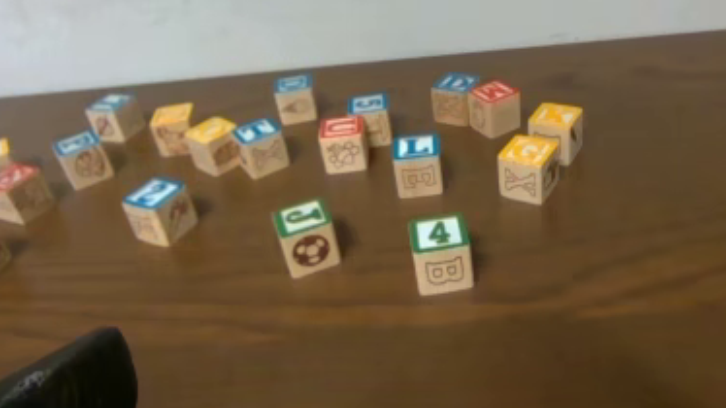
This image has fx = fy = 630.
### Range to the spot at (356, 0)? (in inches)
23.1 in

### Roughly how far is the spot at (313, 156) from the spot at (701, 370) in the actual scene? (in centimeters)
30.6 cm

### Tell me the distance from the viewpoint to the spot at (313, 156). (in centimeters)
48.5 cm

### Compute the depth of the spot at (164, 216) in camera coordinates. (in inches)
16.3 in

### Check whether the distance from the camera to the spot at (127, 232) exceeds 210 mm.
Yes

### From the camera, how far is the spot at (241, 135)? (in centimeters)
46.7 cm

